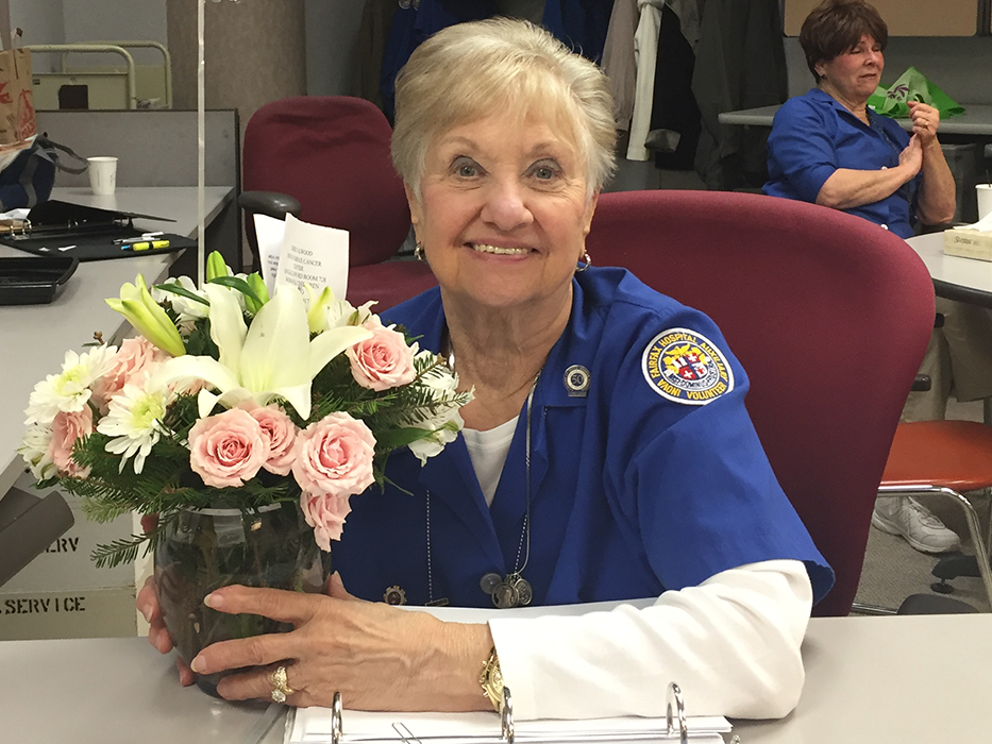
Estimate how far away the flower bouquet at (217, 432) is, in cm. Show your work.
Endpoints: (444, 357), (185, 659)
True size ≈ 27.1 cm
Size in pixels = sqrt((444 - 185)^2 + (659 - 357)^2) = 398 px
Focal length ≈ 1320 px
Depth = focal length * true size / size in pixels = 1320 * 27.1 / 398 = 89.9 cm
